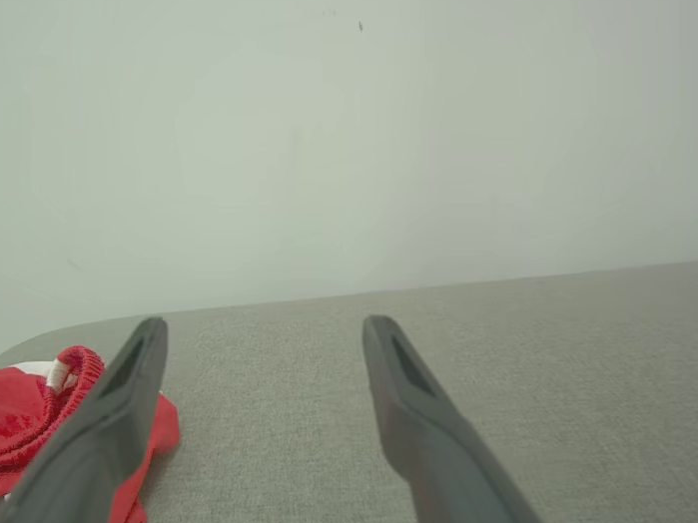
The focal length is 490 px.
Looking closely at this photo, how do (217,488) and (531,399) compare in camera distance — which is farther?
(531,399)

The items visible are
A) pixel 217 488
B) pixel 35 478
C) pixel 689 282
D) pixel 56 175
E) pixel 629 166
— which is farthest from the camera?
pixel 629 166

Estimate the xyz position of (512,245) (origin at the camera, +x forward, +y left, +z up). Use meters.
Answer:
(0.669, -0.207, 0.019)

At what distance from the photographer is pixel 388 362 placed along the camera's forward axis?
3.67 inches

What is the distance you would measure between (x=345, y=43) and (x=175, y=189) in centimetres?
26.0

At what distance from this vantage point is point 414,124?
0.607 m

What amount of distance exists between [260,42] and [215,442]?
17.88 inches

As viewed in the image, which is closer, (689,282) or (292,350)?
(292,350)

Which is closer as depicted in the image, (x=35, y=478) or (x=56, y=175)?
(x=35, y=478)

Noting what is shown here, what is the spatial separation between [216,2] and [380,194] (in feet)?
0.943

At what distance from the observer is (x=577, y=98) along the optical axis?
62.1 cm

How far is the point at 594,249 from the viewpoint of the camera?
26.85 inches

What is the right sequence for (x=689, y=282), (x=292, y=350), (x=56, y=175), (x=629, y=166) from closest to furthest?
1. (x=292, y=350)
2. (x=689, y=282)
3. (x=56, y=175)
4. (x=629, y=166)

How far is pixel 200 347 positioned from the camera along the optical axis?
398mm

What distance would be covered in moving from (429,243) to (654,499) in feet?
1.441

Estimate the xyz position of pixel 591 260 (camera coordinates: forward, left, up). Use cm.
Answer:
(68.7, -31.1, -0.1)

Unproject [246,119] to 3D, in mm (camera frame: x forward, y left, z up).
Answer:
(582, 122, 169)

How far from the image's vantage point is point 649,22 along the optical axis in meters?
0.603

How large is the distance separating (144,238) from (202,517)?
1.500 feet

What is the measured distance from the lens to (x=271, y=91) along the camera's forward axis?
0.576 metres

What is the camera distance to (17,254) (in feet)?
1.946

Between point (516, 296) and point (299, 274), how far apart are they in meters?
0.290

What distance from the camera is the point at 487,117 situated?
615 millimetres
